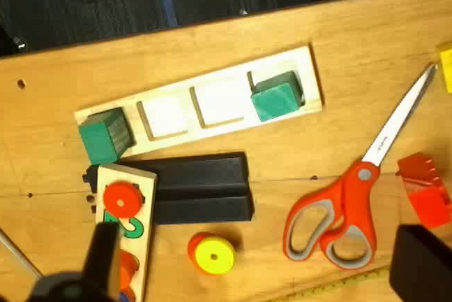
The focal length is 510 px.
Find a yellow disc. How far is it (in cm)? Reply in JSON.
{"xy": [214, 249], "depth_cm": 47.1}
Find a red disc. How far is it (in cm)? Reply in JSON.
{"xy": [121, 197], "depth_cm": 46.6}
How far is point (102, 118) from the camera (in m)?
0.446
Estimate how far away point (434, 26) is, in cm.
37.0
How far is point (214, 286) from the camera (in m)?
0.526
